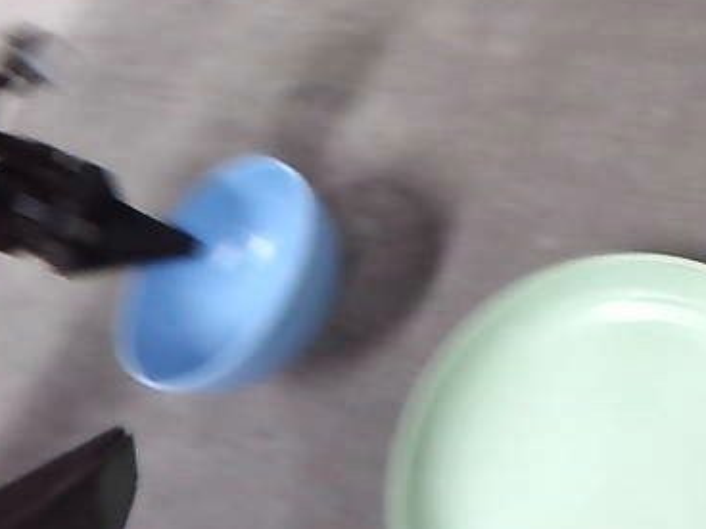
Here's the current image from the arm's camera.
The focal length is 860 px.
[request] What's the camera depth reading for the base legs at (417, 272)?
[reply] I can't find the base legs in this picture.
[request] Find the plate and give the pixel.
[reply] (630, 482)
